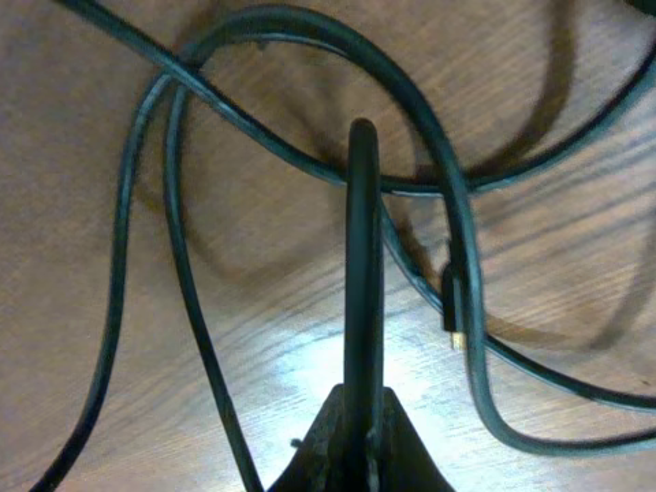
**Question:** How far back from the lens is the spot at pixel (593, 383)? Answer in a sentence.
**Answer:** The camera's distance to the spot at pixel (593, 383) comes out to 16.6 centimeters.

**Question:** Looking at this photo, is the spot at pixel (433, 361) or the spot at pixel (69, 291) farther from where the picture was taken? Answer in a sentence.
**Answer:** Between the spot at pixel (433, 361) and the spot at pixel (69, 291), the one lying at greater depth is the spot at pixel (69, 291).

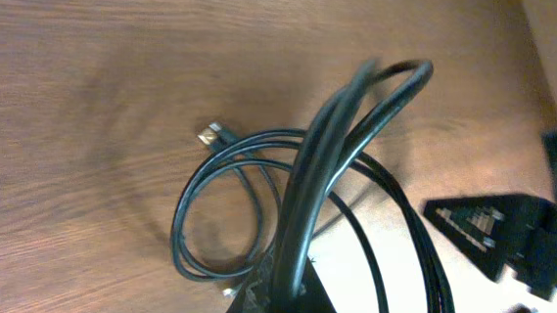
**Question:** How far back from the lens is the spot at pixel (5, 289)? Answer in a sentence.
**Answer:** The camera's distance to the spot at pixel (5, 289) comes out to 24.0 centimeters.

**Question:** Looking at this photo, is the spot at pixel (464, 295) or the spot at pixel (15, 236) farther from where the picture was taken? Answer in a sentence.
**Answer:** Between the spot at pixel (464, 295) and the spot at pixel (15, 236), the one lying at greater depth is the spot at pixel (464, 295).

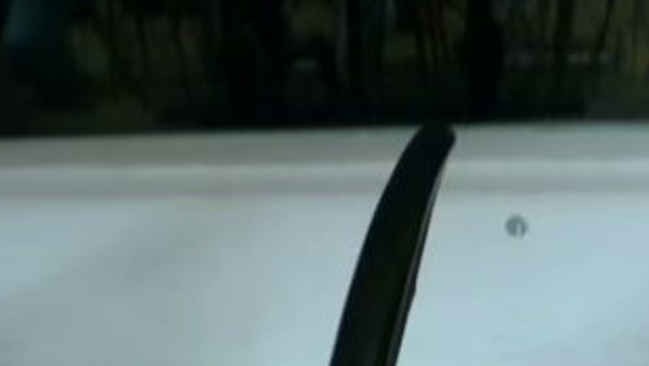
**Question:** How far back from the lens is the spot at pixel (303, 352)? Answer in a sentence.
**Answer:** The camera's distance to the spot at pixel (303, 352) comes out to 65.8 centimeters.

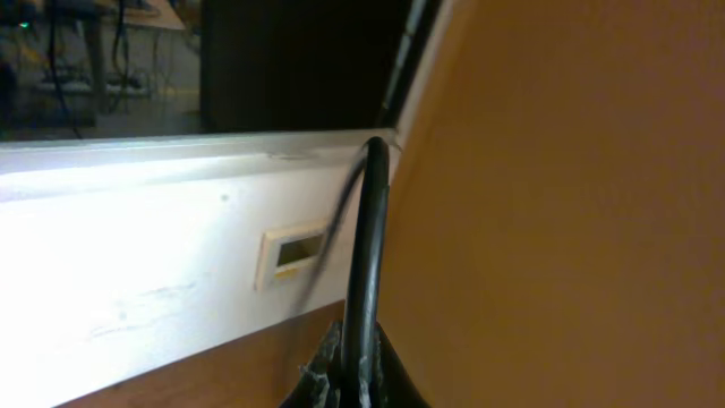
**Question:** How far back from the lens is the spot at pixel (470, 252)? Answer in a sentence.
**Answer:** The camera's distance to the spot at pixel (470, 252) comes out to 54.6 centimeters.

